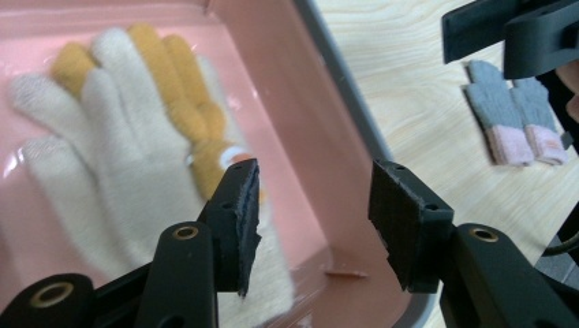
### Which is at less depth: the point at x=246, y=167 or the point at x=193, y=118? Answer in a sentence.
It's the point at x=246, y=167.

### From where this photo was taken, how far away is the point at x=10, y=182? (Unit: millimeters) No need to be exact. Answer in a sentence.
The point at x=10, y=182 sits about 158 mm away.

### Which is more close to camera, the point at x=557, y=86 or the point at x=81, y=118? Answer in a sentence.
The nearer one is the point at x=81, y=118.

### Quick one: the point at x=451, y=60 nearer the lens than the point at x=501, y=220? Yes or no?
yes

